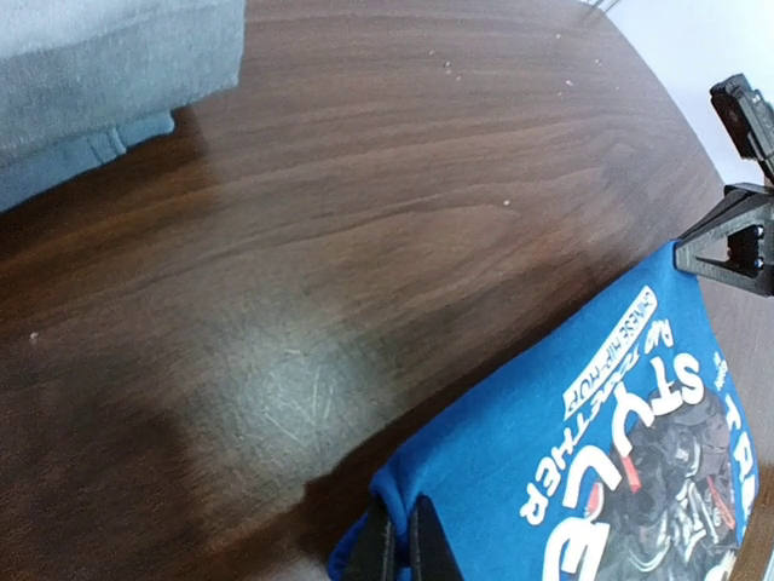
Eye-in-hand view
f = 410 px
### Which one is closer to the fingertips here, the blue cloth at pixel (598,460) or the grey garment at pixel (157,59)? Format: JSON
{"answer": "blue cloth"}

